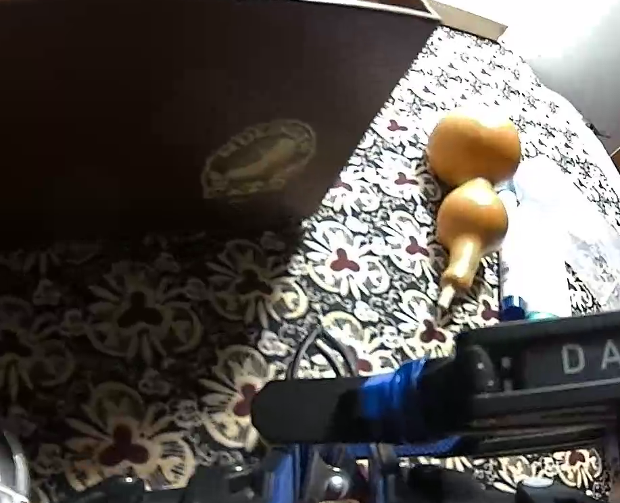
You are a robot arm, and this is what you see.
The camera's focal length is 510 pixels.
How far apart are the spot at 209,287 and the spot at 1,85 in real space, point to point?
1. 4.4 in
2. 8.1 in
1

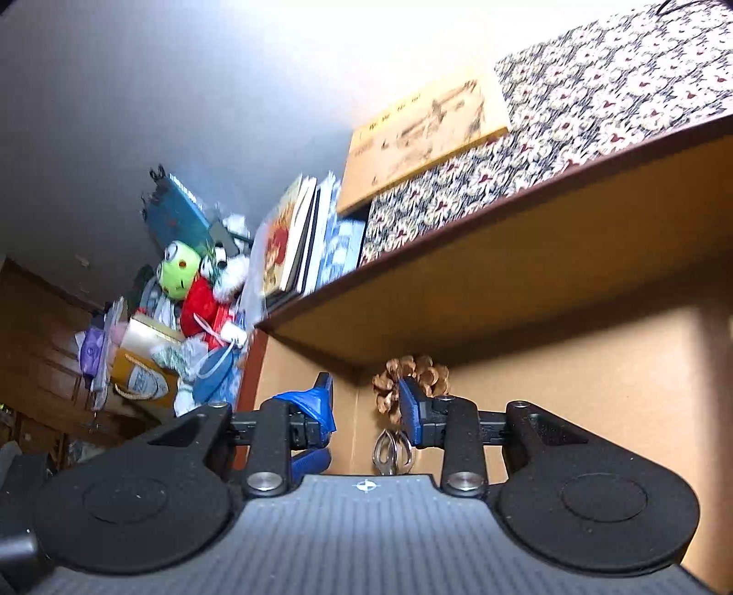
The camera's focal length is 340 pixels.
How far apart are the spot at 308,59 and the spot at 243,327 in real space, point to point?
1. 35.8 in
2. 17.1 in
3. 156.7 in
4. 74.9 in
2

